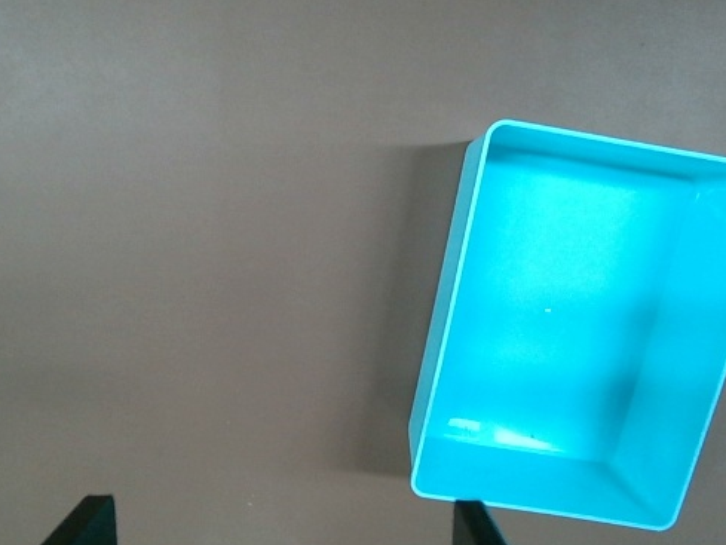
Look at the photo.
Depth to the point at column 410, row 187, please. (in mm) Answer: About 542 millimeters.
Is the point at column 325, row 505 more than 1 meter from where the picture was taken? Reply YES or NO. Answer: NO.
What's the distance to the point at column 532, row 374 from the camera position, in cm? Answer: About 58.1 centimeters.
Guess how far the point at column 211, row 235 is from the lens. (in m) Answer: About 0.540 meters.
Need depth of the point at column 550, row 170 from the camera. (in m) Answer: About 0.544 meters.
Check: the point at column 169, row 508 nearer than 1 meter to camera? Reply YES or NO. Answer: YES.
